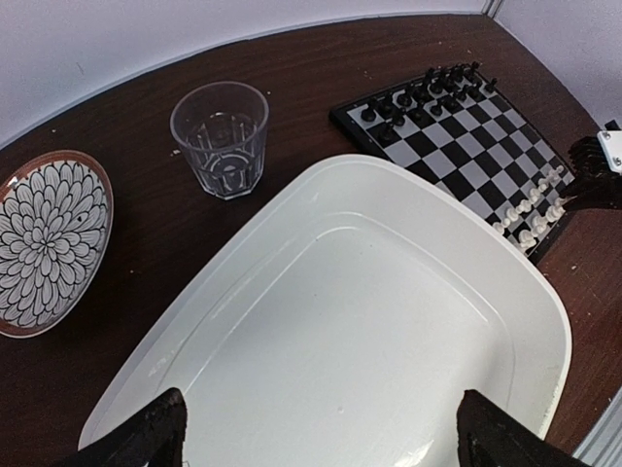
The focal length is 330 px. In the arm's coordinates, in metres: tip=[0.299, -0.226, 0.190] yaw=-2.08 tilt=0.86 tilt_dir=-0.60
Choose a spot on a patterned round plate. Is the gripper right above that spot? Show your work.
Patterned round plate: pixel (56, 199)
Going straight down, the gripper lands at: (300, 395)
Offset right in the picture ~ -0.286 m
Offset up in the picture ~ 0.170 m
Picture right, in the arm's axes = (cos(yaw), sin(yaw)) = (cos(-2.08), sin(-2.08)) = (-0.487, -0.873)
Picture up, in the arm's axes = (-sin(yaw), cos(yaw)) = (0.873, -0.487)
Move = offset right * picture right + offset up * picture up = -0.286 * (-0.487, -0.873) + 0.170 * (0.873, -0.487) = (0.288, 0.167) m
Target = tip + move = (0.299, -0.226) + (0.288, 0.167) = (0.587, -0.059) m
Length of the move = sqrt(0.288**2 + 0.167**2) = 0.333 m
Lined up (within 0.02 m)? 0.333 >= 0.02, so no
